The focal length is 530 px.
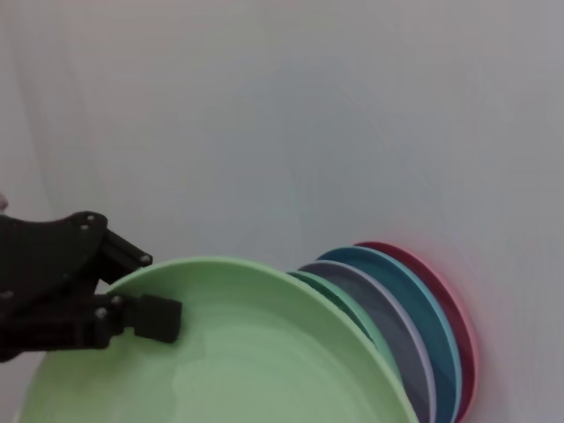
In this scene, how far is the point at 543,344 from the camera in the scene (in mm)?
427

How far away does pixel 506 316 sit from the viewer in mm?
443

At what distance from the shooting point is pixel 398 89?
461 millimetres

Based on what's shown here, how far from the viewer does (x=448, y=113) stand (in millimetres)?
438

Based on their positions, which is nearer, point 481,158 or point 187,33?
point 481,158

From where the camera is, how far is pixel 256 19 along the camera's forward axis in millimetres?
544

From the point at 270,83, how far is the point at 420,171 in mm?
187

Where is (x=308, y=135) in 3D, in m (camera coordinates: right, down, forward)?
(0.021, -0.078, 0.533)

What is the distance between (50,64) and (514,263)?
663 millimetres

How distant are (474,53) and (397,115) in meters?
0.080

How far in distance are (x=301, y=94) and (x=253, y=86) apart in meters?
0.064

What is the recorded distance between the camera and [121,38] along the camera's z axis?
0.663 m

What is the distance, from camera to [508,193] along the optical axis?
16.42 inches

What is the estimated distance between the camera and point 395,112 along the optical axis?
46.7 cm

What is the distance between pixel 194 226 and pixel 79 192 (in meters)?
0.236

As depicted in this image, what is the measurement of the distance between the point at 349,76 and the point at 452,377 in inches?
10.79

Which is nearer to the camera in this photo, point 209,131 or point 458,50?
point 458,50

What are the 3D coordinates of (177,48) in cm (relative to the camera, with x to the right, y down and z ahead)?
(-12.6, -18.8, 61.5)

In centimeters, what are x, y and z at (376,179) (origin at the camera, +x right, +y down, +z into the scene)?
(8.2, -3.1, 49.3)

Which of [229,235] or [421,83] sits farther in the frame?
[229,235]

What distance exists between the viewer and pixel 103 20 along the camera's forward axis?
0.673 meters
